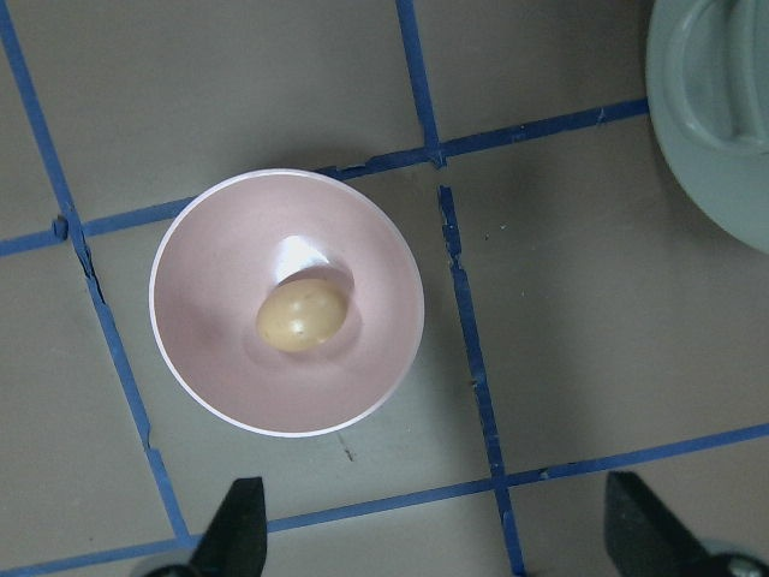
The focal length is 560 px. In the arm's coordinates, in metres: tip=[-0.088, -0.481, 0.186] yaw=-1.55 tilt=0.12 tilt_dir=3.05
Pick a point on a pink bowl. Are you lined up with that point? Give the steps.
Pink bowl: pixel (266, 228)
Where the gripper would land: (414, 337)
Gap right in the picture ≈ -0.081 m
Gap up in the picture ≈ 0.058 m
Picture right, in the arm's axes = (cos(yaw), sin(yaw)) = (cos(-1.55), sin(-1.55)) = (0.021, -1.000)
Picture up, in the arm's axes = (-sin(yaw), cos(yaw)) = (1.000, 0.021)
Move = gap right × picture right + gap up × picture up = -0.081 × (0.021, -1.000) + 0.058 × (1.000, 0.021) = (0.056, 0.082) m
New position = tip + move = (-0.088, -0.481) + (0.056, 0.082) = (-0.032, -0.399) m
Length of the move = √(0.056² + 0.082²) = 0.099 m
Lined up (within 0.02 m)? 0.099 ≥ 0.02, so no
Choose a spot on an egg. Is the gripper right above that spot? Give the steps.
Egg: pixel (303, 313)
Where the gripper would land: (414, 337)
Gap right in the picture ≈ -0.065 m
Gap up in the picture ≈ 0.006 m
Picture right, in the arm's axes = (cos(yaw), sin(yaw)) = (cos(-1.55), sin(-1.55)) = (0.021, -1.000)
Picture up, in the arm's axes = (-sin(yaw), cos(yaw)) = (1.000, 0.021)
Move = gap right × picture right + gap up × picture up = -0.065 × (0.021, -1.000) + 0.006 × (1.000, 0.021) = (0.005, 0.065) m
New position = tip + move = (-0.088, -0.481) + (0.005, 0.065) = (-0.083, -0.416) m
Length of the move = √(0.005² + 0.065²) = 0.065 m
Lined up (within 0.02 m)? 0.065 ≥ 0.02, so no
